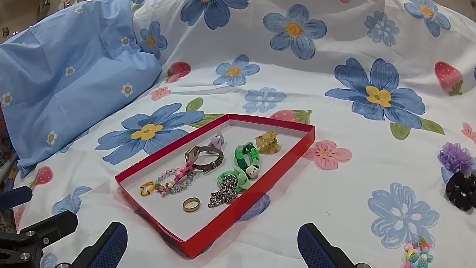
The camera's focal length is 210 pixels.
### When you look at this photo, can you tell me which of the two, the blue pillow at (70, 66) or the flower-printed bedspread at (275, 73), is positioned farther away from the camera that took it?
the blue pillow

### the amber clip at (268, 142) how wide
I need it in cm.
3.6 centimetres

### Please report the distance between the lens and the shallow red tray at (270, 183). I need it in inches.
10.2 inches

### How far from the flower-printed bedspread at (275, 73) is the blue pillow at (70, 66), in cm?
78.4 centimetres

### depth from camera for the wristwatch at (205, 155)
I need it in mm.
379 millimetres

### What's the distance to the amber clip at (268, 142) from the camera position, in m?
0.334 metres

